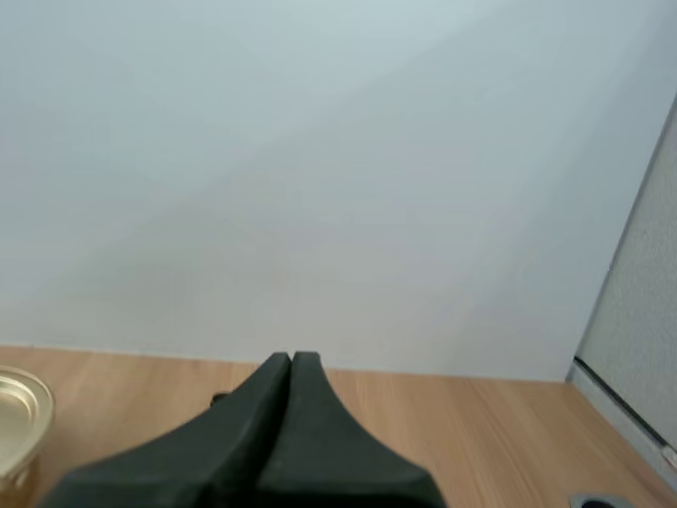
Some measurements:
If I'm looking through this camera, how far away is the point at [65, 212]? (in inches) 18.4 in.
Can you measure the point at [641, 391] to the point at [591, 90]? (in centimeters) 36.8 cm.
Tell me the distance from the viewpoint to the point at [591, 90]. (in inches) 18.0 in.
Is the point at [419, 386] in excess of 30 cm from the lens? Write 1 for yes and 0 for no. 1
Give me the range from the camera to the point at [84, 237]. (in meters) 0.480 m.
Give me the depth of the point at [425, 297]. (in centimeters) 54.1 cm.
